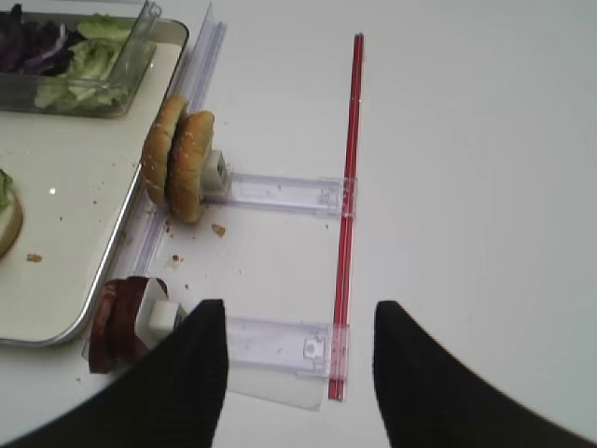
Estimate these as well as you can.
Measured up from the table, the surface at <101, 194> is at 0 mm.
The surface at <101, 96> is 28 mm above the table.
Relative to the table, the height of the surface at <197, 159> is 73 mm.
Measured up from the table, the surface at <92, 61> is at 28 mm.
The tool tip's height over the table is 220 mm.
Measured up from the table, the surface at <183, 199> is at 49 mm.
